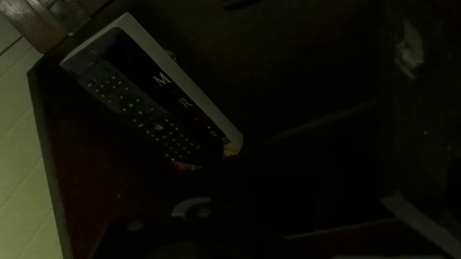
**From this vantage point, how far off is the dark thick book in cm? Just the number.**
41.5

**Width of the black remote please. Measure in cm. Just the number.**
8.6

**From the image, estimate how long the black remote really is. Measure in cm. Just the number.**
17.8

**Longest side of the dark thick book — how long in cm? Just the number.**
17.8

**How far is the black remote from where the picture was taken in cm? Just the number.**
40.3

